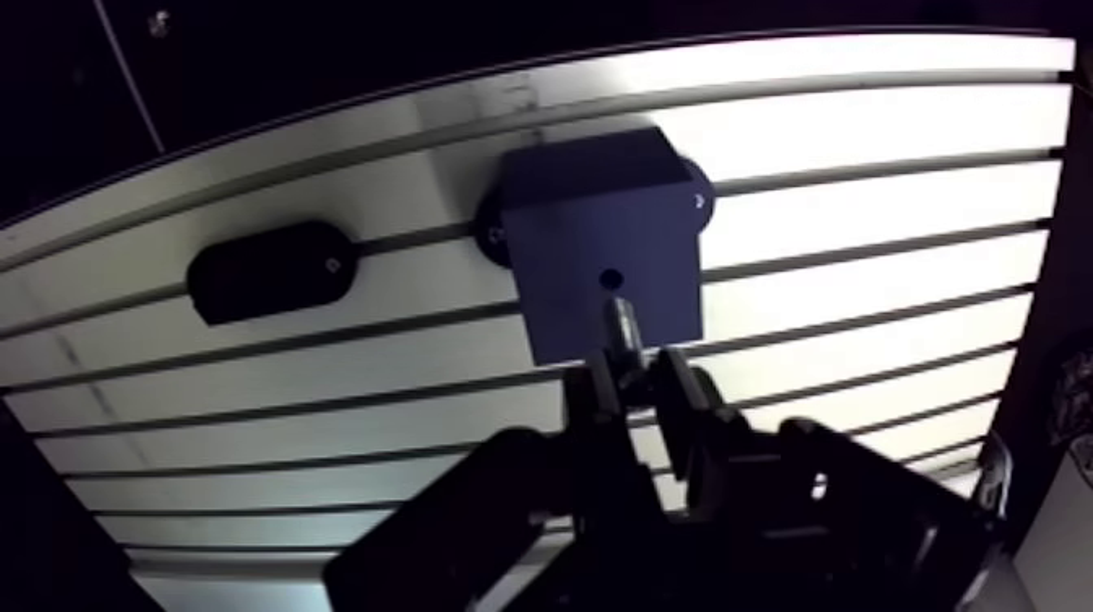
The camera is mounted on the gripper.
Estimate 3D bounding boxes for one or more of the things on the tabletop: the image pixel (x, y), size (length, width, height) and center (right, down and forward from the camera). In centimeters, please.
- black oblong block: [308, 264]; [9.9, 4.1, 2.1]; [-14.5, -1.9, 30.6] cm

